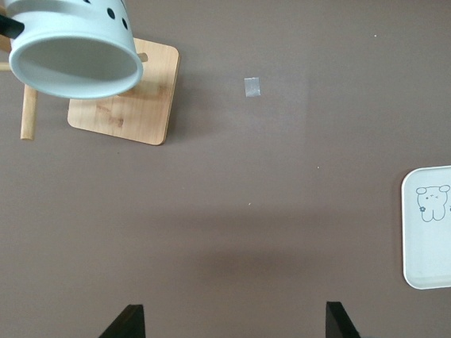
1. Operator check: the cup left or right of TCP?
Left, judging by the image.
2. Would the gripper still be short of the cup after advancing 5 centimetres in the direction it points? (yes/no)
Yes.
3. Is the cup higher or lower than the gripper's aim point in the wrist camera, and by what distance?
Shift 17.8 centimetres up to line up.
